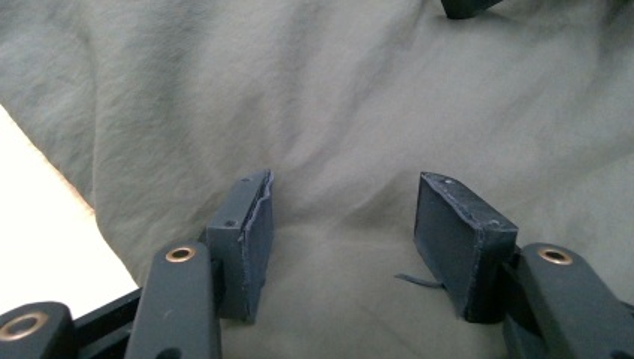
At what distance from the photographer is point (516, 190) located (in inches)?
4.72

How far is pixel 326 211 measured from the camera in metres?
0.110

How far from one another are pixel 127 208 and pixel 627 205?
0.170m

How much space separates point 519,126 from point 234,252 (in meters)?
0.123

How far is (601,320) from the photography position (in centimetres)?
5.1

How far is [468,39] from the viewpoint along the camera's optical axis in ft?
0.507

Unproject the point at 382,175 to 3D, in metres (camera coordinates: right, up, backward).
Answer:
(0.024, 0.001, -0.119)

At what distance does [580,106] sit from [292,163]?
12.5 centimetres

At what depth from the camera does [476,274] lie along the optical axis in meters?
0.072

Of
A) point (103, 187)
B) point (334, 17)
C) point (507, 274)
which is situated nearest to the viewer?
point (507, 274)

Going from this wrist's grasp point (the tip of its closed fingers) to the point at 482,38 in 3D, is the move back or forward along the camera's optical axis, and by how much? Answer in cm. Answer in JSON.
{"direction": "forward", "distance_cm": 4.1}

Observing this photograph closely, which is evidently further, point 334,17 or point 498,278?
point 334,17

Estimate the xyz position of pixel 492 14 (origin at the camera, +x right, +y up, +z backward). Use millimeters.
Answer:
(87, 82, -160)

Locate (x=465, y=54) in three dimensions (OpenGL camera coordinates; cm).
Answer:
(7.0, 5.9, -15.1)

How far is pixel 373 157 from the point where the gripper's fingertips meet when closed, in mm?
21

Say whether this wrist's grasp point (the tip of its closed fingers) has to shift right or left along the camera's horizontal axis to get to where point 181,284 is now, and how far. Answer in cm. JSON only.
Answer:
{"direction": "left", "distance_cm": 3.5}

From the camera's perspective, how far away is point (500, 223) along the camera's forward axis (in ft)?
0.236

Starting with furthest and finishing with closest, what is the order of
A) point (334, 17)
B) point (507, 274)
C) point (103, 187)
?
point (334, 17) → point (103, 187) → point (507, 274)

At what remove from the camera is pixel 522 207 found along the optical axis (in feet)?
0.387

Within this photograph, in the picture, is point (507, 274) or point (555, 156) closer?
point (507, 274)

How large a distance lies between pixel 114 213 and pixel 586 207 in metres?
0.163

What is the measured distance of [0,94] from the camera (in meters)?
0.136

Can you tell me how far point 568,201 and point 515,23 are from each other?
0.312 feet

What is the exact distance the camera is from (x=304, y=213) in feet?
0.359

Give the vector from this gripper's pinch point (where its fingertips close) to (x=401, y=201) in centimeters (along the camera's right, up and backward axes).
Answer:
(2.0, 0.0, -0.2)

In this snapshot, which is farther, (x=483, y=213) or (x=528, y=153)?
(x=528, y=153)
